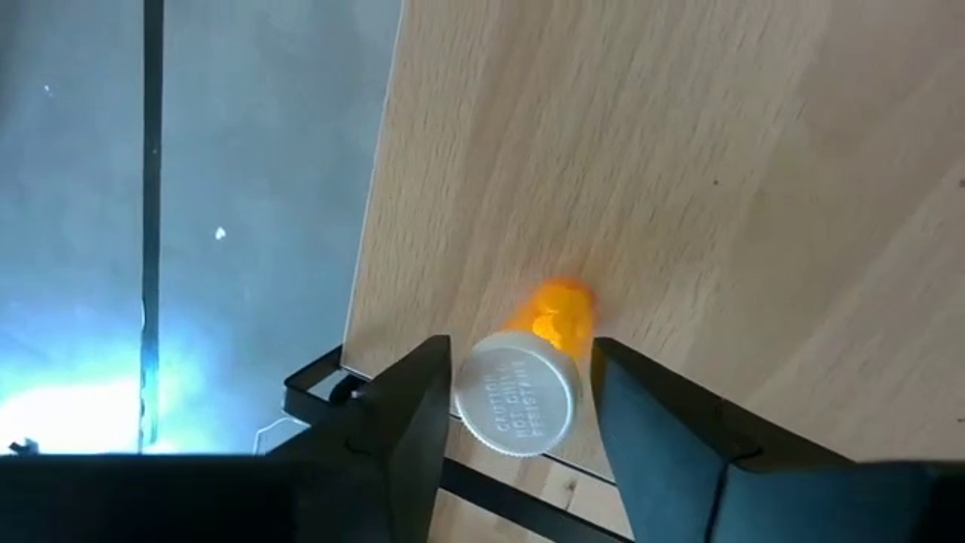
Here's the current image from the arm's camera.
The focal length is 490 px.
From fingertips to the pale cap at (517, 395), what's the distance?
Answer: 0.4 in in a straight line.
